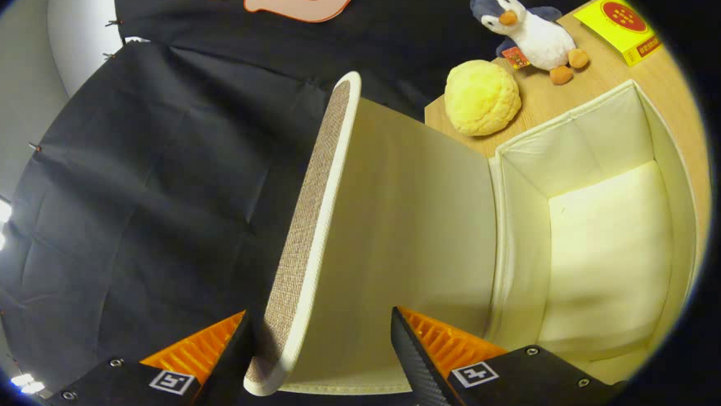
**Question:** how much deeper in the frame is the point at (348, 2) than the point at (344, 383)
(in centimeters) Answer in JSON.
**Answer:** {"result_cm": 41.9}

**Question:** Quick one: depth of the point at (470, 229) in centimeters? Answer in JSON.
**Answer:** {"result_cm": 22.1}

**Question:** what is distance of the point at (255, 340) to the camera
(in centimeters) Answer in JSON.
**Answer:** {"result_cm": 12.6}

**Question:** Given the yellow plush seen at (483, 96) and the point at (274, 22), return the one farther from the camera. Answer in JSON.
**Answer:** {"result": "point at (274, 22)"}

**Question:** Looking at this photo, what's the depth of the point at (258, 122) in centimeters? Answer in JSON.
**Answer:** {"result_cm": 80.5}

